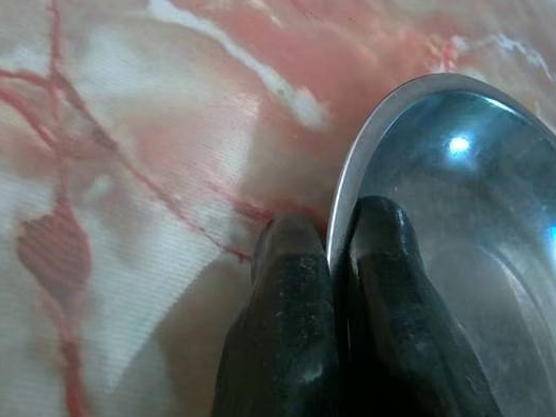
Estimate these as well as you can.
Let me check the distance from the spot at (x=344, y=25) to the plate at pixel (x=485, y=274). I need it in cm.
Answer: 11.8 centimetres
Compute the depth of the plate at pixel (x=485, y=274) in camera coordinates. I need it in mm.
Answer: 164 millimetres
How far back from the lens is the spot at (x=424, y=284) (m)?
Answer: 0.068 metres
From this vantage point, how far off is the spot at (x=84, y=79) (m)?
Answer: 0.114 metres
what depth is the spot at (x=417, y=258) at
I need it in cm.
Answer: 7.6 centimetres
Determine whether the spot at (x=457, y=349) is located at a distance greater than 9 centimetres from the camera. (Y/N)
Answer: N
